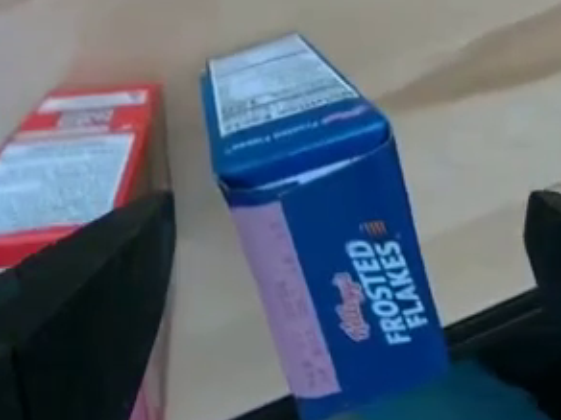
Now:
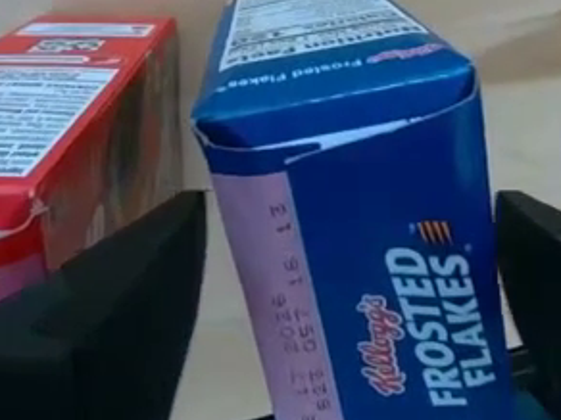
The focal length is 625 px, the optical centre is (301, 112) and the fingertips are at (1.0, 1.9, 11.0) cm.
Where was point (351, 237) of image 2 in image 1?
[323, 237]
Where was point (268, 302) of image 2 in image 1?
[273, 286]
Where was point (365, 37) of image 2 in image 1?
[317, 102]
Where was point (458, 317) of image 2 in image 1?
[397, 281]
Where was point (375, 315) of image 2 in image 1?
[345, 286]
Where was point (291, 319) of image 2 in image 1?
[289, 296]
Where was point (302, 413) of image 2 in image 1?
[302, 359]
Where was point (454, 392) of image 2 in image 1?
[401, 333]
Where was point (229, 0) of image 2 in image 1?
[204, 68]
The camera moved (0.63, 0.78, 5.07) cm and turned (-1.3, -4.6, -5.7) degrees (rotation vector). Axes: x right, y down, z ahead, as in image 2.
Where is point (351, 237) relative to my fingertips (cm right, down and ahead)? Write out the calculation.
Same point in image 1: (323, 237)
Lens distortion: small
Corrected for the turn = (323, 237) rotated by (1.3, 4.6, 5.7) degrees = (361, 227)
Disparity in x = 361 − 351 = 10 px
Pixels from centre = 361 − 301 = 60 px
Depth = (focal length × move right − pixels from centre × move ahead) ÷ disparity = (625 × 0.63 − 60 × 5.07) ÷ 10 = (393.75 − 304.2) ÷ 10 = 89.55 ÷ 10 = 9.0 cm
Right of the camera = (x − centre x) × depth ÷ focal length = (351 − 301) × 9.0 ÷ 625 = 0.7 cm
Down from the camera = (y − centre y) × depth ÷ focal length = (237 − 112) × 9.0 ÷ 625 = 1.8 cm
Offset = (right, down, depth) − fingertips = (0.7, 1.8, 9.0) − (1.0, 1.9, 11.0) = (-0.3, -0.1, -2.0) cm
Would closing now pinch that exact spot? yes
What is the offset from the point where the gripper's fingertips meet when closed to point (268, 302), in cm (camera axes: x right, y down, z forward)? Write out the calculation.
Same point in image 1: (273, 286)
Lens distortion: small
Corrected for the turn = (273, 286) rotated by (1.3, 4.6, 5.7) degrees = (307, 269)
Disparity in x = 307 − 268 = 39 px
Pixels from centre = 307 − 301 = 6 px
Depth = (focal length × move right − pixels from centre × move ahead) ÷ disparity = (625 × 0.63 − 6 × 5.07) ÷ 39 = (393.75 − 30.42) ÷ 39 = 363.33 ÷ 39 = 9.3 cm
Right of the camera = (x − centre x) × depth ÷ focal length = (268 − 301) × 9.3 ÷ 625 = -0.5 cm
Down from the camera = (y − centre y) × depth ÷ focal length = (302 − 112) × 9.3 ÷ 625 = 2.8 cm
Offset = (right, down, depth) − fingertips = (-0.5, 2.8, 9.3) − (1.0, 1.9, 11.0) = (-1.5, 0.9, -1.7) cm
Would closing now pinch that exact spot? yes
